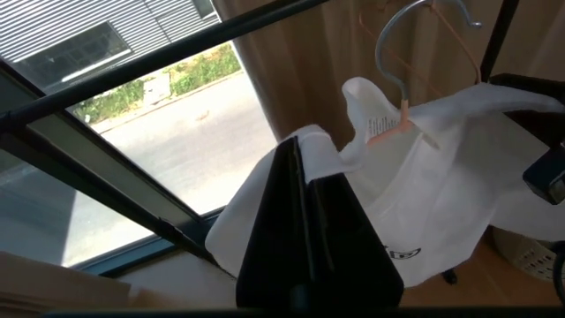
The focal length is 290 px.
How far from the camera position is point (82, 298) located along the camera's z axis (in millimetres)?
724

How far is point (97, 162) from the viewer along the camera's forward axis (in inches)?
19.97

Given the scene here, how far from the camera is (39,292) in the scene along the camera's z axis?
637mm

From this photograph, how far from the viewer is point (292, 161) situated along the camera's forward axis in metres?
0.108

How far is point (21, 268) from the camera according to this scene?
60.1 centimetres

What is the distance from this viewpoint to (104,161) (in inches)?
20.29

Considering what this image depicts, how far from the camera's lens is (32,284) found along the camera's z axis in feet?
2.040

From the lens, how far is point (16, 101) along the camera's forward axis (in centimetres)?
38.8

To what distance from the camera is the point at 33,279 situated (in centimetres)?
62.2
